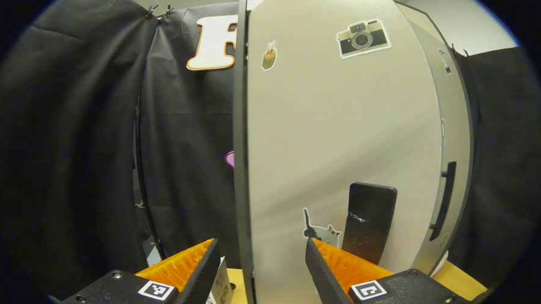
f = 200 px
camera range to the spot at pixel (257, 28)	27 centimetres
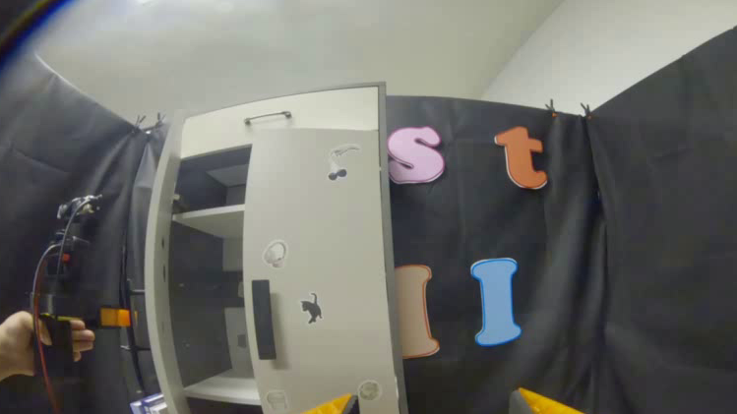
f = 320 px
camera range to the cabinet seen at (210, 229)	75 centimetres
